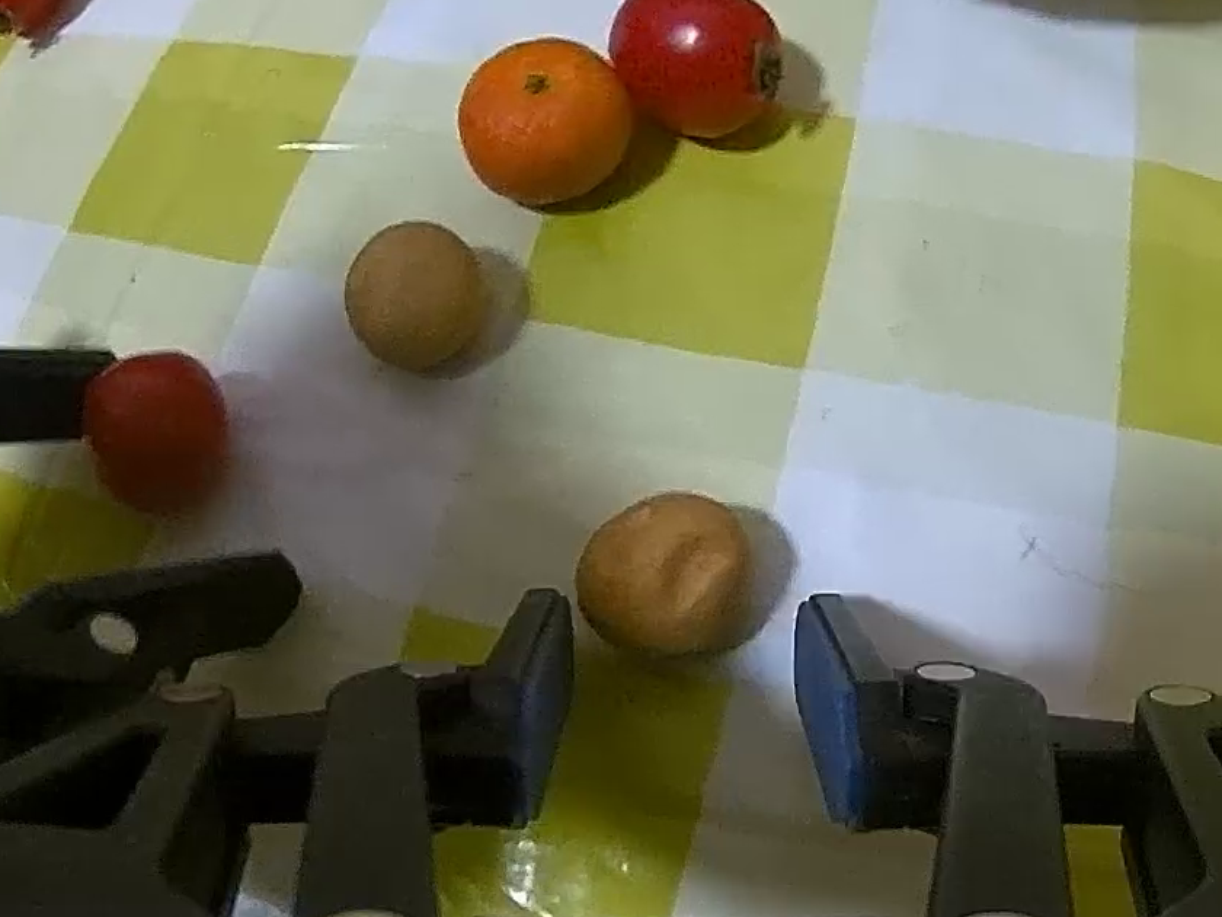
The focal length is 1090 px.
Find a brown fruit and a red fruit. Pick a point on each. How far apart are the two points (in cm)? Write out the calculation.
Brown fruit: pixel (416, 286), depth ≈ 18.3 cm
Red fruit: pixel (157, 411), depth ≈ 16.8 cm
Offset across the image ≈ 4.8 cm
Depth offset = 18.3 − 16.8 = 1.5 cm
Straight-line distance = √(offset across the image² + depth offset²) = √(4.8² + 1.5²) = 5.0 cm
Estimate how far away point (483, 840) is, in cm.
16.0
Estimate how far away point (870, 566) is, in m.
0.174
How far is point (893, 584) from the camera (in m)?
0.172
